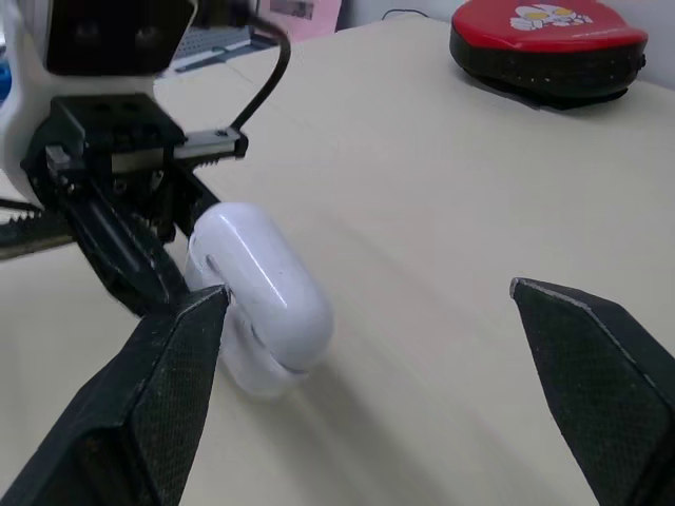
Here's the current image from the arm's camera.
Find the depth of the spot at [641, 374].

Maybe 6.1 cm.

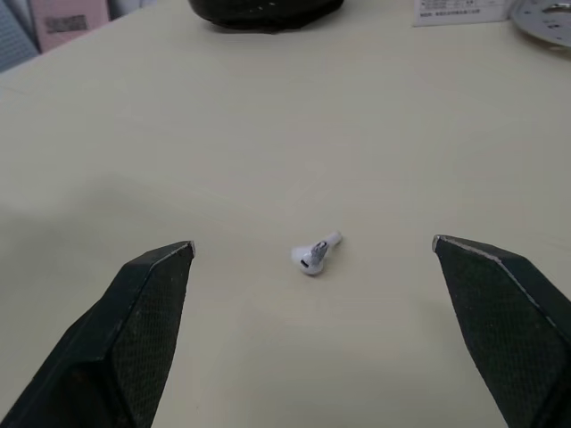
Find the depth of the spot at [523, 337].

Maybe 6.5 cm.

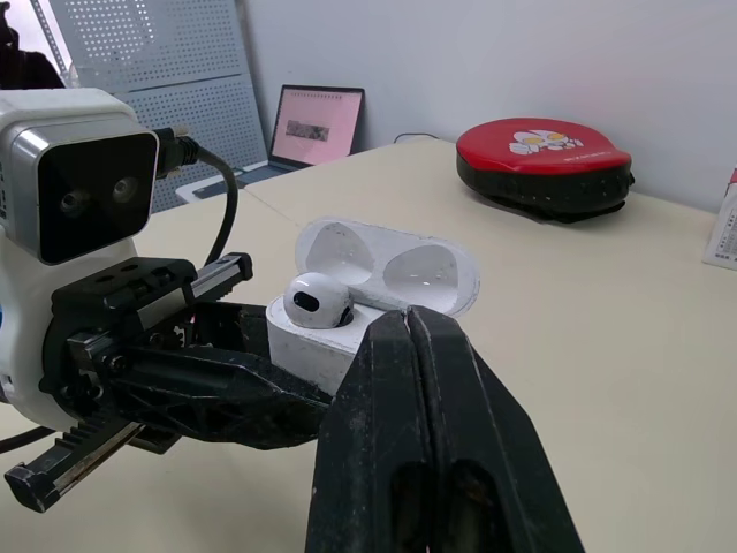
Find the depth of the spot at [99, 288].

Maybe 13.9 cm.

